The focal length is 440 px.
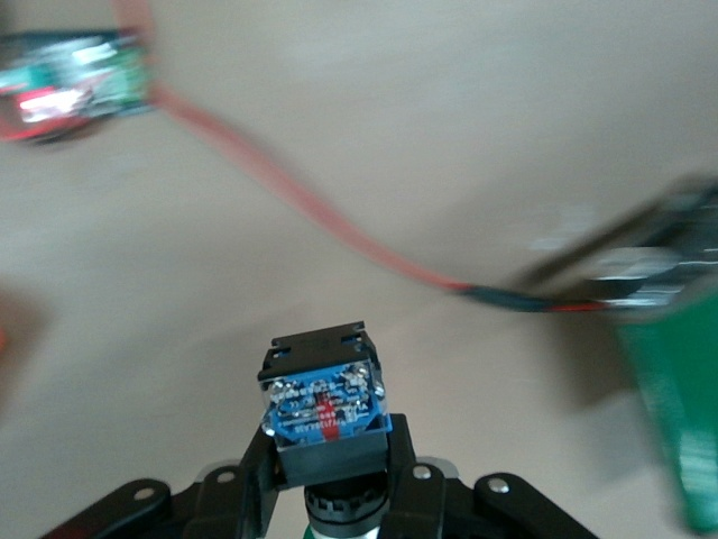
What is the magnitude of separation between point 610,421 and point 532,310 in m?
0.112

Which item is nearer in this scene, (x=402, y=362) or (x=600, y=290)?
(x=600, y=290)

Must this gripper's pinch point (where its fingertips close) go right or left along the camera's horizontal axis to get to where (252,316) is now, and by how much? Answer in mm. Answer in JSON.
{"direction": "left", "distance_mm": 51}

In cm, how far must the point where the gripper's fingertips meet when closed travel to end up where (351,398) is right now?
4.6

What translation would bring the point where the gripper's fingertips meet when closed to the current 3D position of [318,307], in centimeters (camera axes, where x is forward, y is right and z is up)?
(8.3, -1.5, 4.4)

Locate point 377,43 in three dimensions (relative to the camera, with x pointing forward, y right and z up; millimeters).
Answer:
(215, 7, 115)

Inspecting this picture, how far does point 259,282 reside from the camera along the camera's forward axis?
0.239 m

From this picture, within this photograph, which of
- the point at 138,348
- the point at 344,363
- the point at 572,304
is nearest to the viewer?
the point at 344,363

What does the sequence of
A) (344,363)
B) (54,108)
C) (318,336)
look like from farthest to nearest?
1. (54,108)
2. (318,336)
3. (344,363)

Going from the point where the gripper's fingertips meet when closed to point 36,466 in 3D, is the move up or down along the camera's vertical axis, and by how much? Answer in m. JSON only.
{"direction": "down", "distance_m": 0.048}

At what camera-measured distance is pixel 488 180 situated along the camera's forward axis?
243 millimetres

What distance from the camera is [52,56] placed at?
0.188 meters

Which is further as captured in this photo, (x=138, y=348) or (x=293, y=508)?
(x=293, y=508)

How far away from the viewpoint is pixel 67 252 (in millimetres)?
220

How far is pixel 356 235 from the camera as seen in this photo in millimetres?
240

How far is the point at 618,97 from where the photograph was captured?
24.1 cm

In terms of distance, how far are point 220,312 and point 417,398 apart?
0.131 meters

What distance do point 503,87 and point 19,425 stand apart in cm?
32.3

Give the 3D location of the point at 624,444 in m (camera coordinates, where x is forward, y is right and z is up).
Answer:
(0.309, 0.188, -0.122)

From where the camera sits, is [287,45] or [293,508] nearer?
[287,45]

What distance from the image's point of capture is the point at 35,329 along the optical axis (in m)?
0.227

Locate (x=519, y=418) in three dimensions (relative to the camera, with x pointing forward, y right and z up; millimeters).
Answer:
(289, 105, -96)

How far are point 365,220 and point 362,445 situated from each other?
136mm

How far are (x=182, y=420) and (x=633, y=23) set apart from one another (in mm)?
335

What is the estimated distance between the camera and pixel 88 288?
226mm

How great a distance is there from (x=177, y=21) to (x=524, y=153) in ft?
0.615

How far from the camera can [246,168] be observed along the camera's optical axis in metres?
0.222
